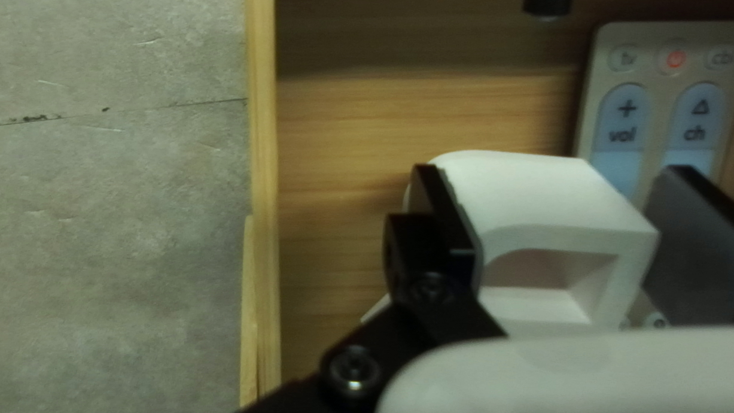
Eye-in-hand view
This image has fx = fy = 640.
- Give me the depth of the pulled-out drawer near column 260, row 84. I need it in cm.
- That's 13.6 cm.
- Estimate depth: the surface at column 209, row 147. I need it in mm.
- 301 mm or so.
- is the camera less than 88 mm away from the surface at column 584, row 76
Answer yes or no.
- no
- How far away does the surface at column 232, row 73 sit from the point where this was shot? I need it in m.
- It's roughly 0.283 m from the lens.
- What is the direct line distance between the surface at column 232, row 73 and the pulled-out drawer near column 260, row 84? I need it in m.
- approx 0.155 m
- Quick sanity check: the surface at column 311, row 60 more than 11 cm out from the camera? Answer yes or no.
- yes
